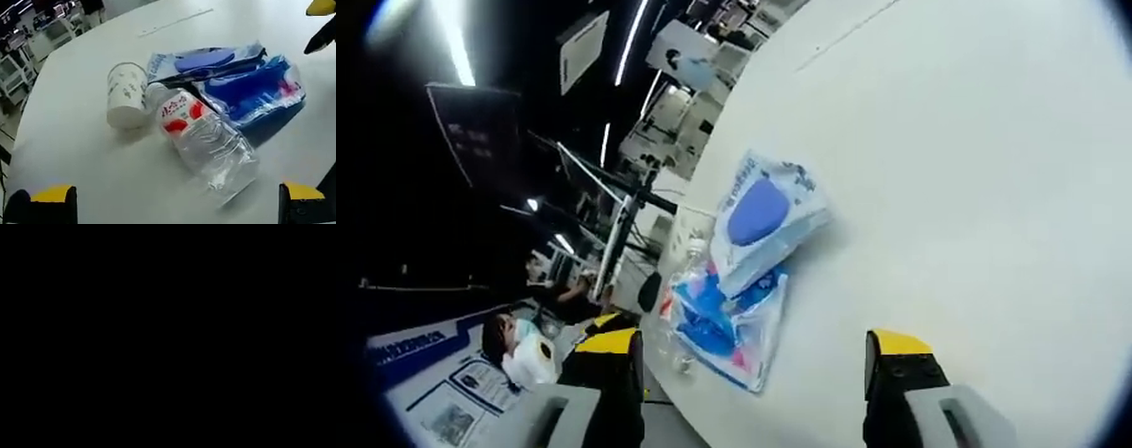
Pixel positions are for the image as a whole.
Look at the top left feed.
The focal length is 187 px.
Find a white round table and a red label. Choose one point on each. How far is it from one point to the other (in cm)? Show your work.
White round table: pixel (154, 222), depth ≈ 16.1 cm
Red label: pixel (183, 112), depth ≈ 18.5 cm
Gap across the image ≈ 11.5 cm
Depth gap = 18.5 − 16.1 = 2.4 cm
Total distance = √(gap across the image² + depth gap²) = √(11.5² + 2.4²) = 11.7 cm
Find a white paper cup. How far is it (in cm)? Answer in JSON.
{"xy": [126, 95], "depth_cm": 23.6}
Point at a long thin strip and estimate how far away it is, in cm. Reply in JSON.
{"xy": [177, 21], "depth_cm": 58.6}
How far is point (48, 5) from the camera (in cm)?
232.0
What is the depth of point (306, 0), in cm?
56.5
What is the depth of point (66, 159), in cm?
25.3
